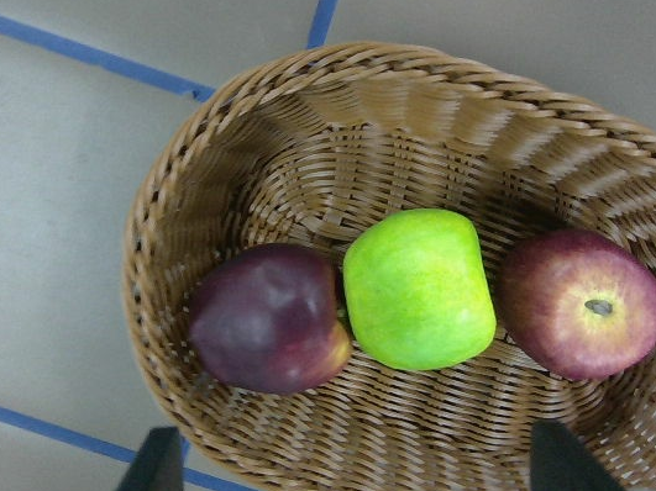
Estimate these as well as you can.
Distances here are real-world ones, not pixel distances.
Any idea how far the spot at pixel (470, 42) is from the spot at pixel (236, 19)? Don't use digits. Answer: Thirteen centimetres.
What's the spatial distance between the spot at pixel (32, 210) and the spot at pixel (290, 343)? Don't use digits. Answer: Nineteen centimetres.
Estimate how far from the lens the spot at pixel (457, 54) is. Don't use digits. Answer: Thirty-three centimetres.
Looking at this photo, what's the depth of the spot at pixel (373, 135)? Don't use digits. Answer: Thirty-two centimetres.
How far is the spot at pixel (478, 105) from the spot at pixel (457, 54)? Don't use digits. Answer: Seven centimetres.
